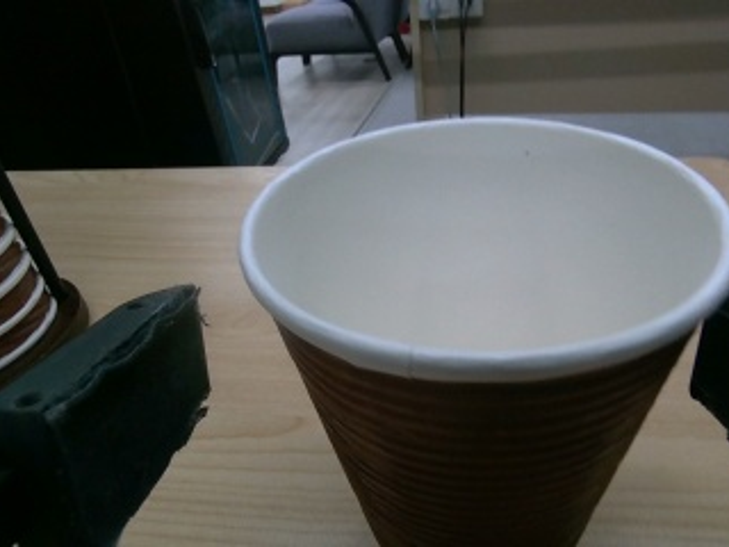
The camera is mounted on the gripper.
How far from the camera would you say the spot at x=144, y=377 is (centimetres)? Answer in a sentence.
Along the camera's viewing axis, the spot at x=144, y=377 is 7.4cm out.
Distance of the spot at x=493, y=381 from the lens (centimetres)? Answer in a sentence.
Along the camera's viewing axis, the spot at x=493, y=381 is 6.0cm out.
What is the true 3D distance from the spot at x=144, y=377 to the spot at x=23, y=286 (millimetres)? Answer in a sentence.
The distance from the spot at x=144, y=377 to the spot at x=23, y=286 is 193mm.
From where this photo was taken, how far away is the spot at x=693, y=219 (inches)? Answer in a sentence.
The spot at x=693, y=219 sits 3.4in from the camera.
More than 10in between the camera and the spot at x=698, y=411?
nope
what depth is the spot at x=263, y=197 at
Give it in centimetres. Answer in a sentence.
From the viewpoint of this photo, the spot at x=263, y=197 is 10.2cm away.
